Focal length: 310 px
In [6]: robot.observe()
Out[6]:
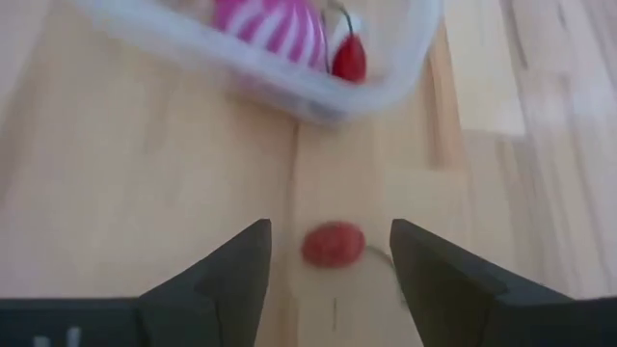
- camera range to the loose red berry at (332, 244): 13 cm
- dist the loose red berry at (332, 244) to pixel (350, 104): 6 cm
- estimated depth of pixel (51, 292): 13 cm
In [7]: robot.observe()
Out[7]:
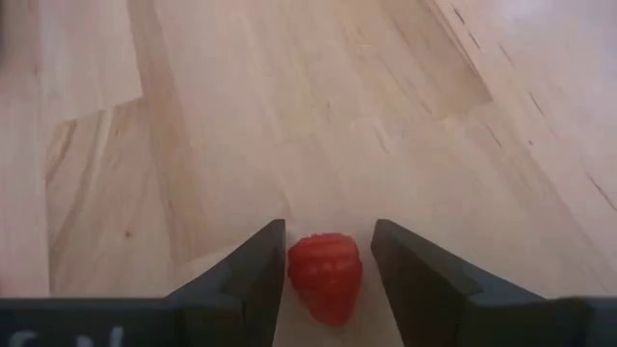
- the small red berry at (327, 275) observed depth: 9 cm
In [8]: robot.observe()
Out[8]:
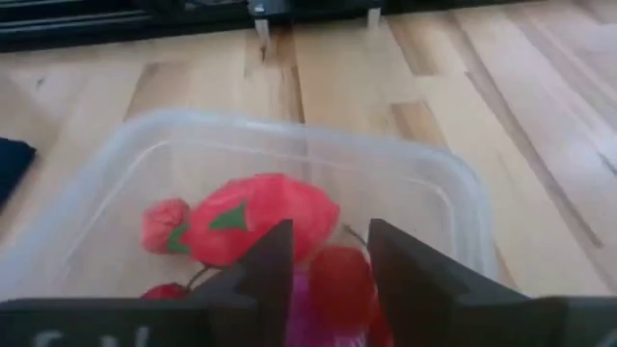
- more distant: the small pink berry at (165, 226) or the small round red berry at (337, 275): the small pink berry
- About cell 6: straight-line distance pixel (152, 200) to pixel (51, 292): 5 cm
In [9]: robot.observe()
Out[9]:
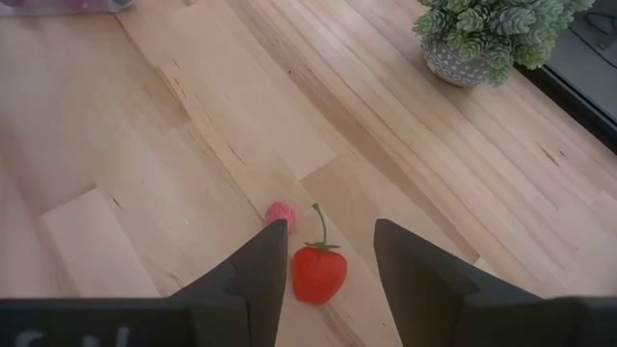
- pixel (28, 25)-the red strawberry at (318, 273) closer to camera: the red strawberry at (318, 273)
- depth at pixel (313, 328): 23 cm
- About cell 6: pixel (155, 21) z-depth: 12 cm
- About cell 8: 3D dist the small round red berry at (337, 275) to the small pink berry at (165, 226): 10 cm
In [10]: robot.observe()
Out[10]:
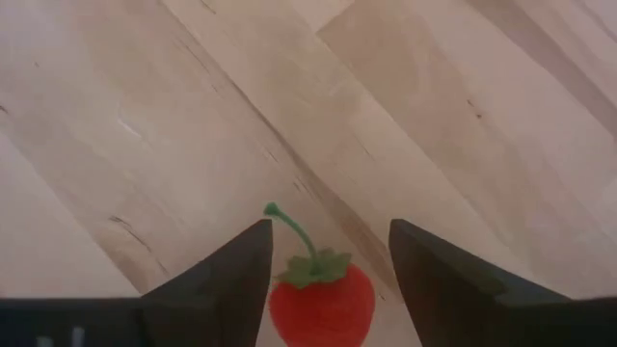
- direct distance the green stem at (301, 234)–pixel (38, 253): 12 cm
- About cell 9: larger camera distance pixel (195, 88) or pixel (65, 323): pixel (195, 88)
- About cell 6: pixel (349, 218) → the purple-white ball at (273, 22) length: 9 cm
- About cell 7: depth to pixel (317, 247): 10 cm
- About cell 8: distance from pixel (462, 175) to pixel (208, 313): 12 cm
